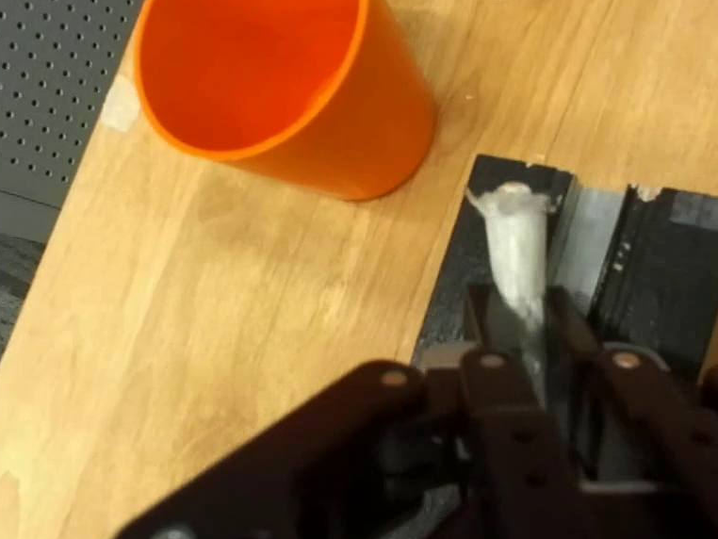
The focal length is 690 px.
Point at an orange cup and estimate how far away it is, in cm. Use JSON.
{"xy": [283, 89], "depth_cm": 25.9}
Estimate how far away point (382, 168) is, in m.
0.228
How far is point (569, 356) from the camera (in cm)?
13.9
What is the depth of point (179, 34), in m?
0.212
